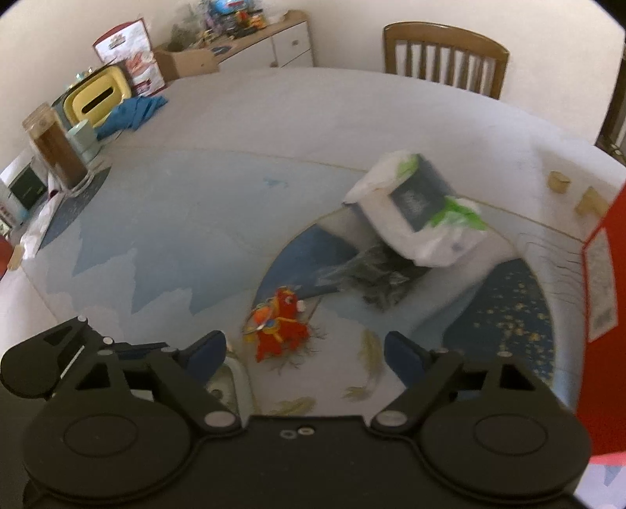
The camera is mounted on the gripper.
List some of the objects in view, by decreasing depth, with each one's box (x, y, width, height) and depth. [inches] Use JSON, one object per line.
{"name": "white wooden cabinet", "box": [219, 22, 94, 50], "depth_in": 33.3}
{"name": "wooden chair", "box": [383, 22, 126, 77], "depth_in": 29.0}
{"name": "blue cloth", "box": [95, 96, 73, 44], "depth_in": 18.5}
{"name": "yellow container", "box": [63, 66, 68, 61], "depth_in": 18.2}
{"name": "white green plastic package", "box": [344, 151, 143, 116], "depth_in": 8.1}
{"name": "red toy horse", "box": [252, 287, 58, 75], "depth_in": 7.9}
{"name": "crumpled clear plastic bag", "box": [316, 244, 113, 67], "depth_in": 7.2}

